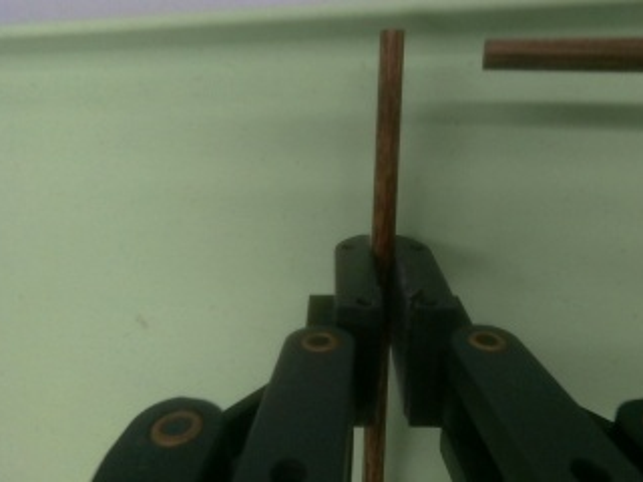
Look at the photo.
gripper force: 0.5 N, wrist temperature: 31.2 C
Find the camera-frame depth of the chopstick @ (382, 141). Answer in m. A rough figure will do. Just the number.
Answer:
0.09
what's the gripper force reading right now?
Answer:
0.5 N
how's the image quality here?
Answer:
it's a bit dim, soft and grainy, but the main shapes are still clear.
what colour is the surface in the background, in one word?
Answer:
green
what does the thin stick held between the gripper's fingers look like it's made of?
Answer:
dark brown wood
